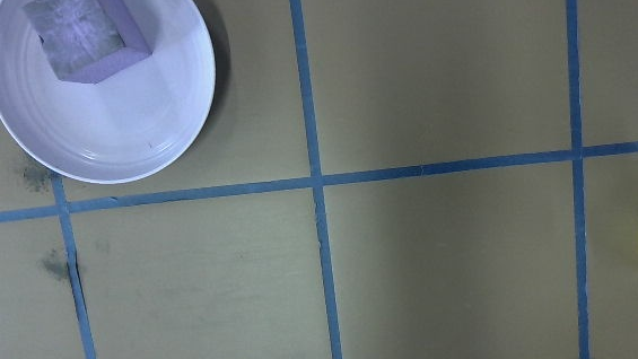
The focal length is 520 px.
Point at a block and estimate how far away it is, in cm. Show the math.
Pixel: (92, 37)
Edge pixels: (44, 52), (126, 9)
Size in the image = sqrt((126 - 44)^2 + (52 - 9)^2) = 93 px
Actual size ≈ 7.5 cm
Distance from the camera = focal length * actual size / size in the image = 520 * 7.5 / 93 = 41.9 cm
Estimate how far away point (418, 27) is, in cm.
46.6
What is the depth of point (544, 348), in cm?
51.2
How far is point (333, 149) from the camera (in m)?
0.483
